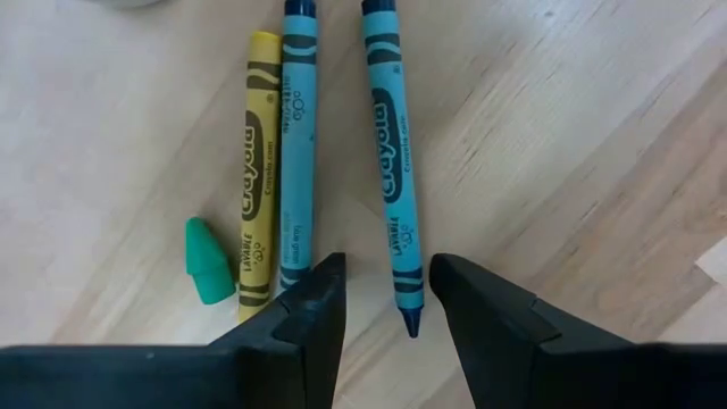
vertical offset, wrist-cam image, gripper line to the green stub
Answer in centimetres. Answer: 0.6 centimeters up.
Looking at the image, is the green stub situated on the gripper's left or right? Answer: Left.
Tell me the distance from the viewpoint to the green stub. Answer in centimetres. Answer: 10.3 centimeters.
